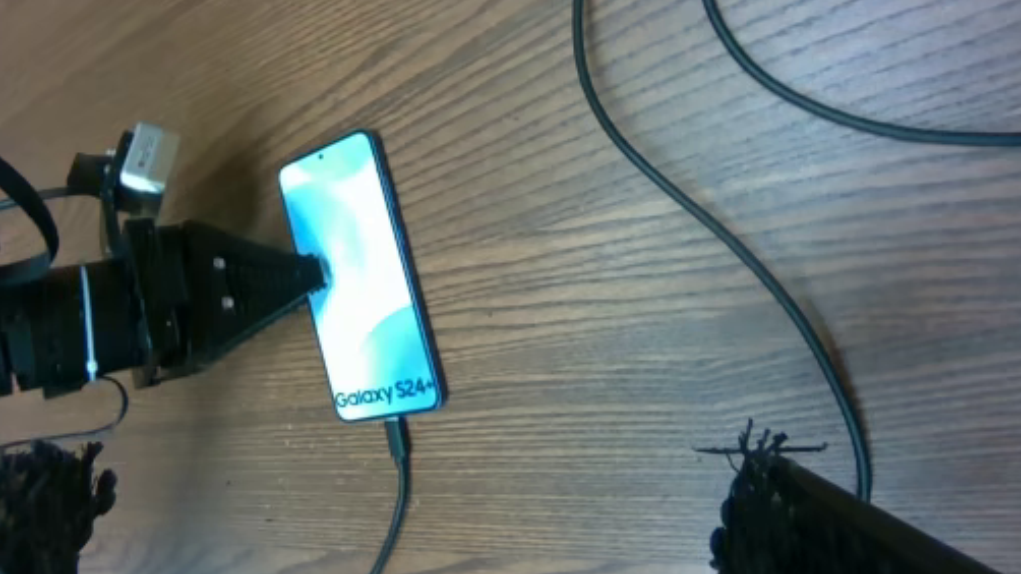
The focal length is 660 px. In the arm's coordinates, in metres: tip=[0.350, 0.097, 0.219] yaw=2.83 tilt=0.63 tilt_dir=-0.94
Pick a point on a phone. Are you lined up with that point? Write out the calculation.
Phone: pixel (336, 190)
Spot straight below the gripper: (682, 288)
Gap right in the picture: about -0.187 m
Gap up in the picture: about 0.042 m
Picture right, in the arm's axes = (cos(yaw), sin(yaw)) = (cos(2.83), sin(2.83)) = (-0.952, 0.307)
Picture up, in the arm's axes = (-sin(yaw), cos(yaw)) = (-0.307, -0.952)
Move = gap right * picture right + gap up * picture up = -0.187 * (-0.952, 0.307) + 0.042 * (-0.307, -0.952) = (0.165, -0.097) m
New position = tip + move = (0.350, 0.097) + (0.165, -0.097) = (0.515, 0.000) m
Distance to move = sqrt(0.165^2 + (-0.097)^2) = 0.191 m
Lined up (within 0.02 m)? 0.191 >= 0.02, so no
